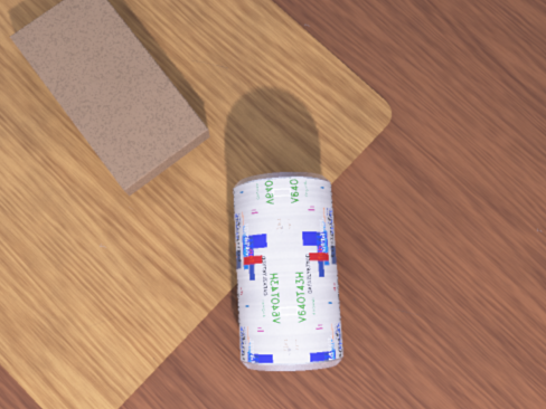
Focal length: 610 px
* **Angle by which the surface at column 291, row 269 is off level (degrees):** 0
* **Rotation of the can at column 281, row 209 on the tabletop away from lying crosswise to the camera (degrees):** 87
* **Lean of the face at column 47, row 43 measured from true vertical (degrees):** 90
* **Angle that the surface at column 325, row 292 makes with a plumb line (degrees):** 50
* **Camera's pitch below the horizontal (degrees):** 81
